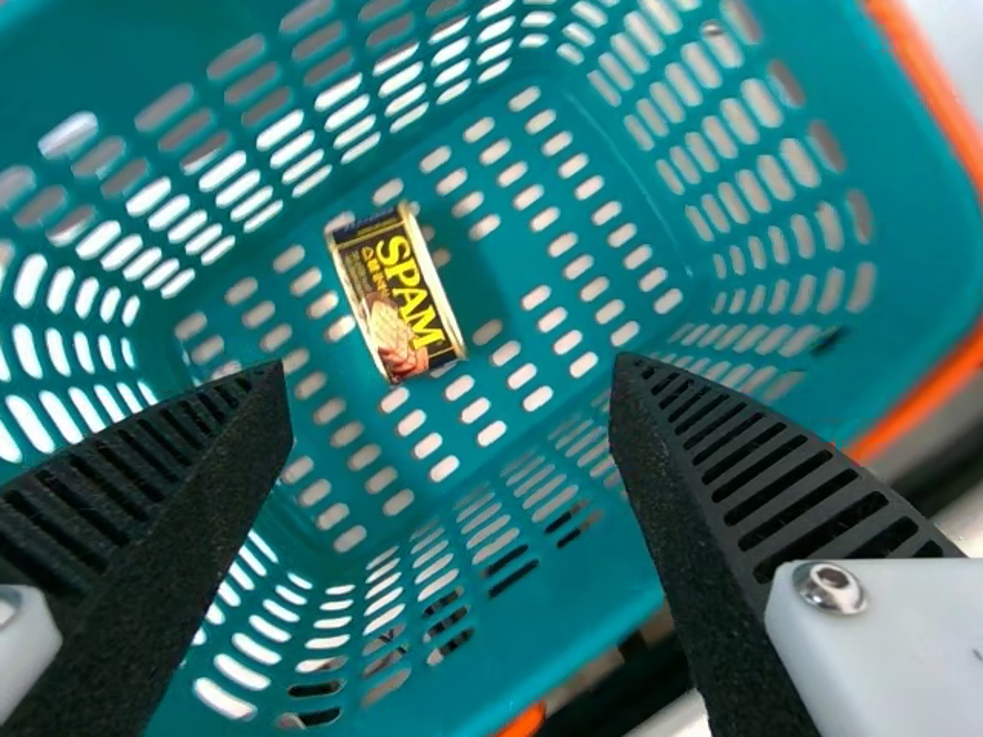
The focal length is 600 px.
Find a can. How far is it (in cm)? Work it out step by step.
Position in the image: (387, 272)
Endpoints: (366, 218), (426, 371)
Span in the image = sqrt((426 - 366)^2 + (371 - 218)^2) = 164 px
True span: about 9.2 cm
Depth = focal length * true span / span in the image = 600 * 9.2 / 164 = 33.7 cm
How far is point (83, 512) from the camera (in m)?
0.084
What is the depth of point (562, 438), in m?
0.344
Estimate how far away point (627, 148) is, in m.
0.382
